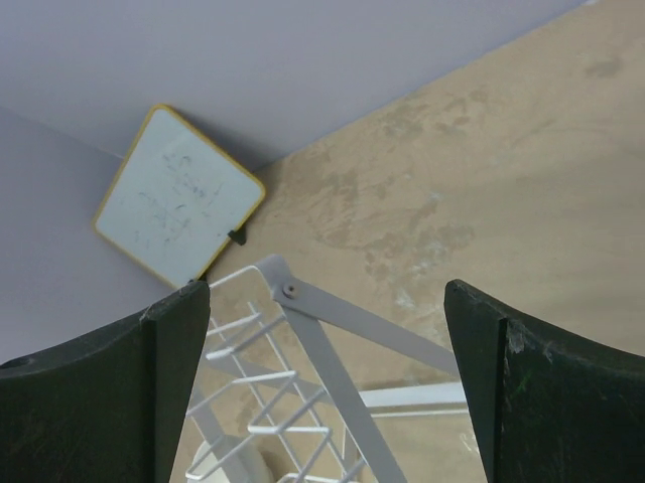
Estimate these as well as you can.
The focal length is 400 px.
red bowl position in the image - no red bowl in view
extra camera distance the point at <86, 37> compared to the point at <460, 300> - 343 mm
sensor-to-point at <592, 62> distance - 296 mm
